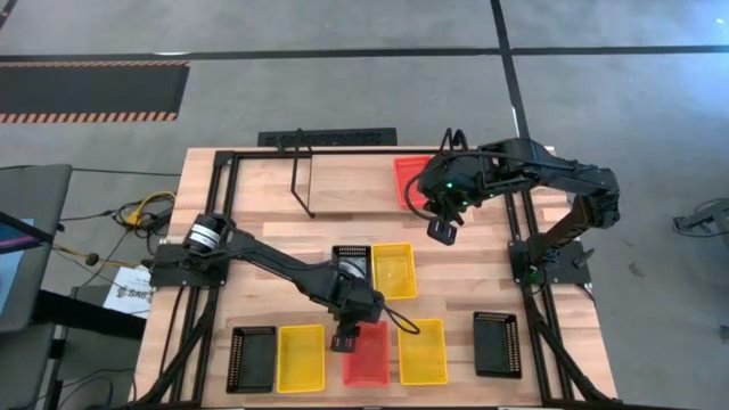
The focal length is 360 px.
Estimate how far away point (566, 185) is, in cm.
58.6
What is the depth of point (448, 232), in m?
0.661
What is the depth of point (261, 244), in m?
0.681
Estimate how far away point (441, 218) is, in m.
0.662
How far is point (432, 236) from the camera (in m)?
0.659
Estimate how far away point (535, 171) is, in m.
0.530
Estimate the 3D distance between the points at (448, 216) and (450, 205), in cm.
2.2
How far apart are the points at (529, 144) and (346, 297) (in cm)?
45.0
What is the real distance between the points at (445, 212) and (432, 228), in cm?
5.0
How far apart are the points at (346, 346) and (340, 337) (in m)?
0.028
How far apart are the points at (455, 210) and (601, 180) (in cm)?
24.4
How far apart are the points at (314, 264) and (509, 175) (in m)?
0.398
